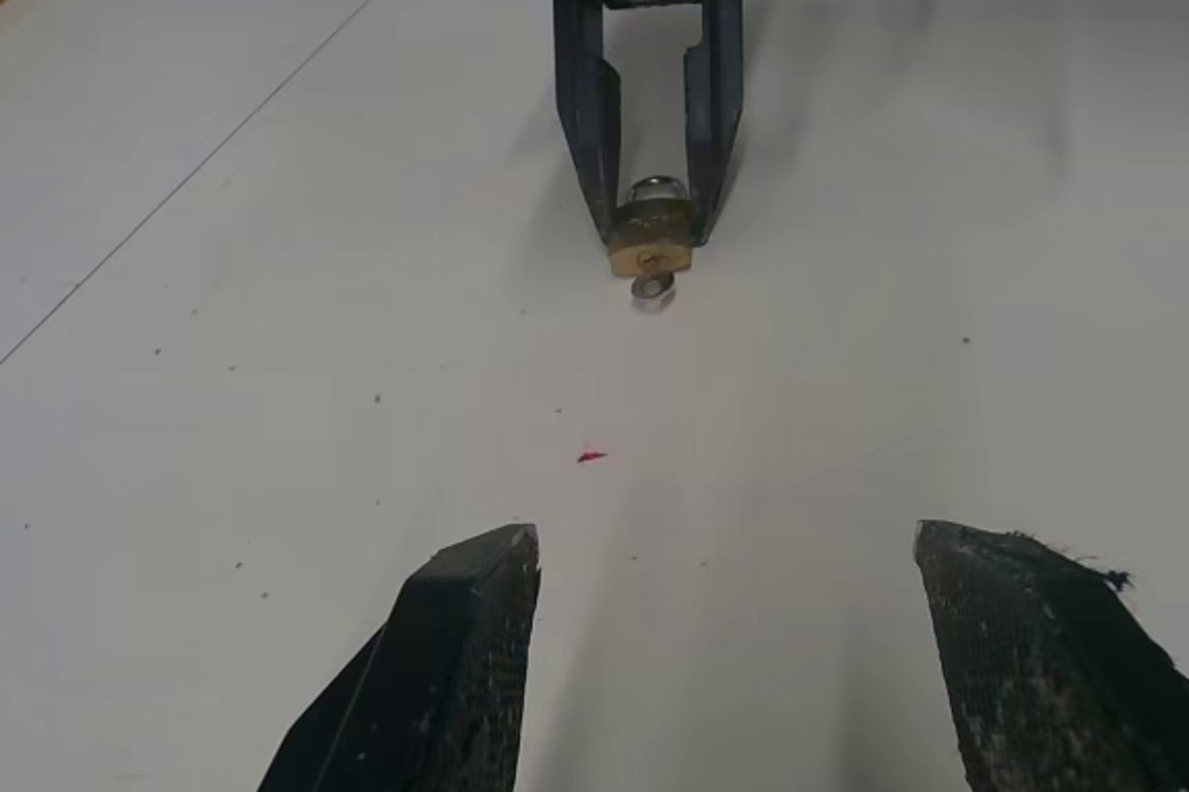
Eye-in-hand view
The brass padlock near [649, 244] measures 0.02 metres across.
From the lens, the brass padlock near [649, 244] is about 0.23 metres away.
